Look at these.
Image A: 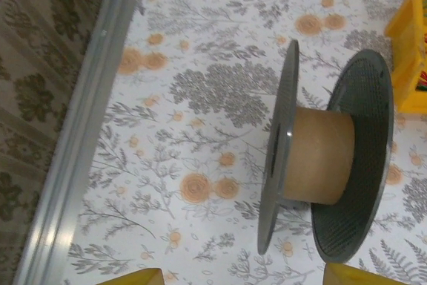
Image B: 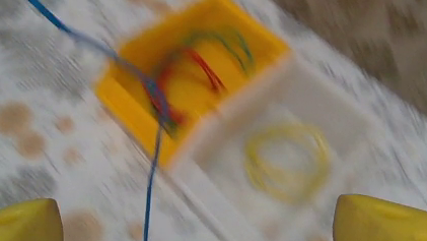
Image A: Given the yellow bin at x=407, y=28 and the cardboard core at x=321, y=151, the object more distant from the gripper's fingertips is the yellow bin.
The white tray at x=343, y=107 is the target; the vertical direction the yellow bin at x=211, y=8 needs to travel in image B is down.
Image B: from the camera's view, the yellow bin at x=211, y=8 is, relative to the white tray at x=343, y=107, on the left.
